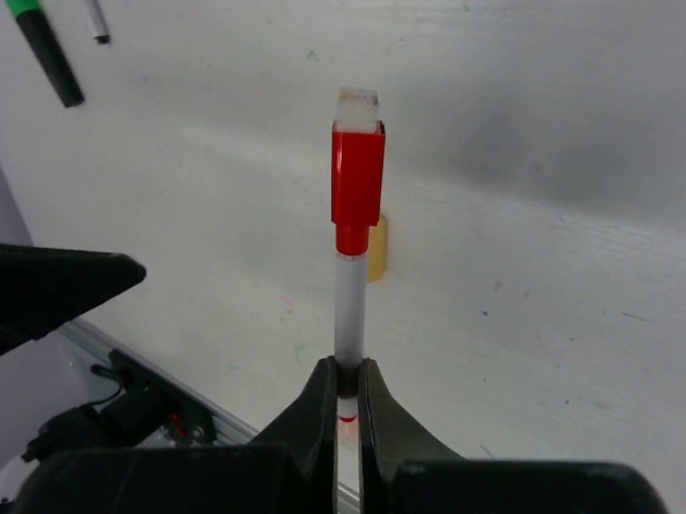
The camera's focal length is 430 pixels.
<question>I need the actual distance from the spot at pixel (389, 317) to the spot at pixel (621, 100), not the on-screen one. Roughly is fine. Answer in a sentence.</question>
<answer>It comes to 17 centimeters.</answer>
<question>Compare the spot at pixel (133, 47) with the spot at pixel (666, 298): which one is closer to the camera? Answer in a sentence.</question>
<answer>Pretty sure it's the spot at pixel (666, 298).</answer>
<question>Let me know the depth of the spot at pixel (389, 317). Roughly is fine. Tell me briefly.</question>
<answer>28 centimeters or so.</answer>
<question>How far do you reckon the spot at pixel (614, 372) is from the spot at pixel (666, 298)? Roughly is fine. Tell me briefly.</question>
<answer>Around 5 centimeters, point to point.</answer>
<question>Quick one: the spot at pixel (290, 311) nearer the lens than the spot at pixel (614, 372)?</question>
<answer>No.</answer>
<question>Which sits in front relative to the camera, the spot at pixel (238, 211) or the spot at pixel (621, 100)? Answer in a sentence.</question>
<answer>Pretty sure it's the spot at pixel (621, 100).</answer>
